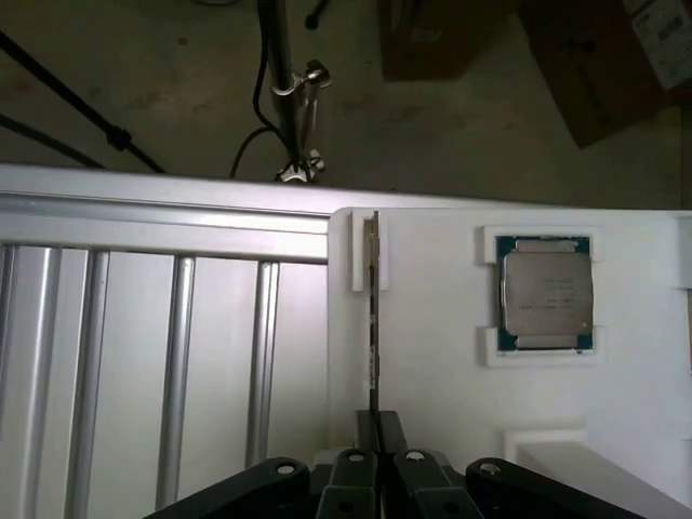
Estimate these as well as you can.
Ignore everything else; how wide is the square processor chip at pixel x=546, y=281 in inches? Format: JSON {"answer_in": 1.7}
